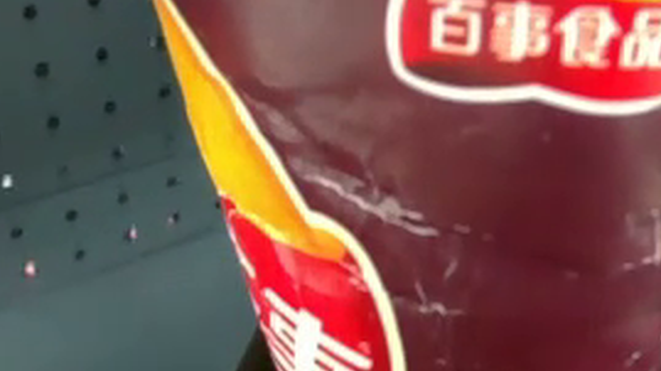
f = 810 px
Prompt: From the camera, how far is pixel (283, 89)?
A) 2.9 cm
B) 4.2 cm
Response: B)

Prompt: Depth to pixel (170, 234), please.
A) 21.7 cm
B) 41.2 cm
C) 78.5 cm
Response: B)

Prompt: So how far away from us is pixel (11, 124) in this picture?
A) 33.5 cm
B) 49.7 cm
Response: A)

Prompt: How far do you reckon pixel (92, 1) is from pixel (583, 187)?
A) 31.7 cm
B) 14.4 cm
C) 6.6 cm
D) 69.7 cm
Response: A)

